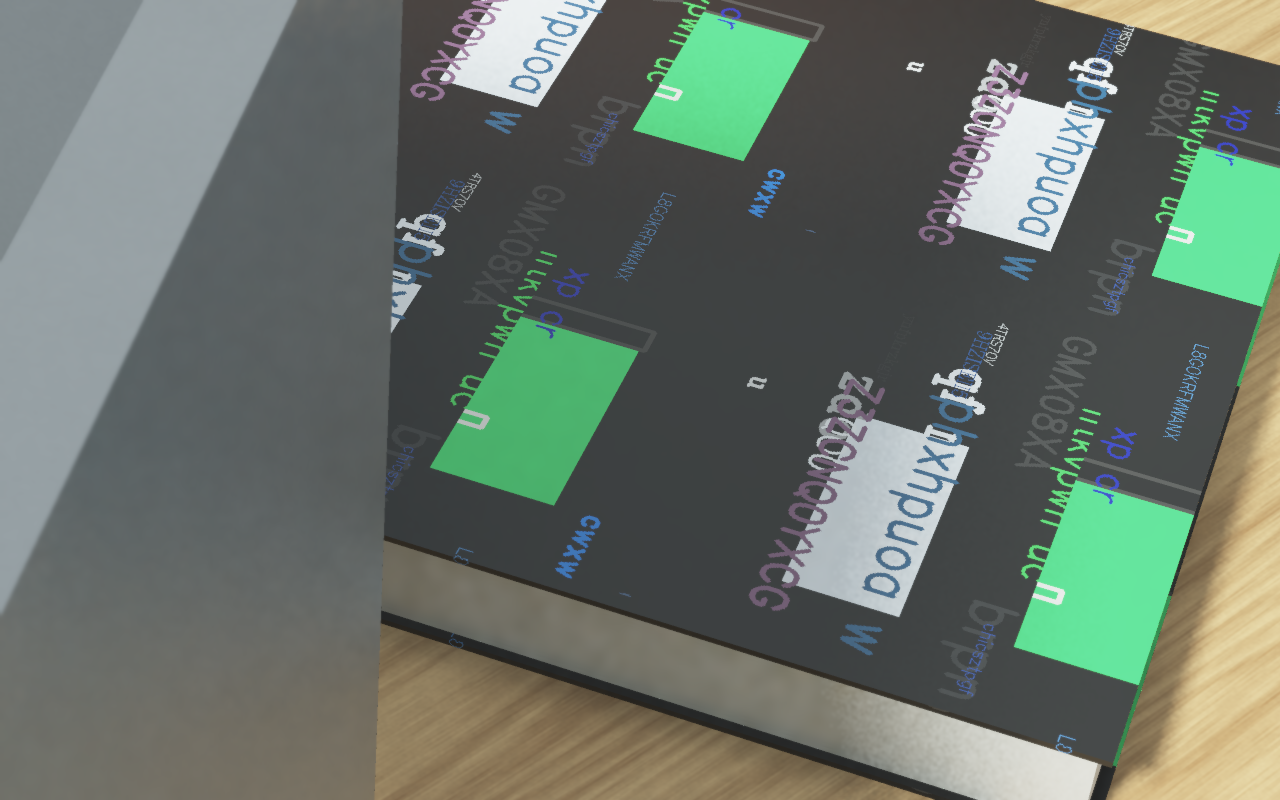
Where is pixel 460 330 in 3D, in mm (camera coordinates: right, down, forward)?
(-27, -10, 475)

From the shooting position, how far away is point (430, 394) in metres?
0.464

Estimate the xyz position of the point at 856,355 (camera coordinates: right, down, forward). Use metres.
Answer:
(0.032, -0.007, 0.478)

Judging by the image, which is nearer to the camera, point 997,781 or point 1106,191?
point 997,781

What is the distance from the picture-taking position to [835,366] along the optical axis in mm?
475

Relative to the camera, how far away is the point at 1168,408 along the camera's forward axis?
1.556 feet

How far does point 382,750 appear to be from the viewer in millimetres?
437

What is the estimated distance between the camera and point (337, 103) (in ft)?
0.983

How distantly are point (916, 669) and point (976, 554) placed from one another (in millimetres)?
25

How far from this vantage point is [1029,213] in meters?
0.506

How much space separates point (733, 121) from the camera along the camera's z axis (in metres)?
0.518

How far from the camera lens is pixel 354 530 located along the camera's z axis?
13.90 inches

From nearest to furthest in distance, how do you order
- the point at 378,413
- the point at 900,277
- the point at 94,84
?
the point at 94,84, the point at 378,413, the point at 900,277

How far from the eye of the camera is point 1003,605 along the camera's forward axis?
44.1 cm

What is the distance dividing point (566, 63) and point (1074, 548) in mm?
129

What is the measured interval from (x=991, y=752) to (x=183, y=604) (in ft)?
0.592

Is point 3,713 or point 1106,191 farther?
point 1106,191

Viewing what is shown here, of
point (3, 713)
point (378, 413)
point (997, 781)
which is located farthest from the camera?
point (997, 781)

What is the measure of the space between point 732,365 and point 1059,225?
6.5cm

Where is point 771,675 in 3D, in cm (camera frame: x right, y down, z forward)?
(1.8, 3.8, 43.5)

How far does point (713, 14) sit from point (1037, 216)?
0.070m

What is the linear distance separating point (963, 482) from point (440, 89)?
11.6 centimetres
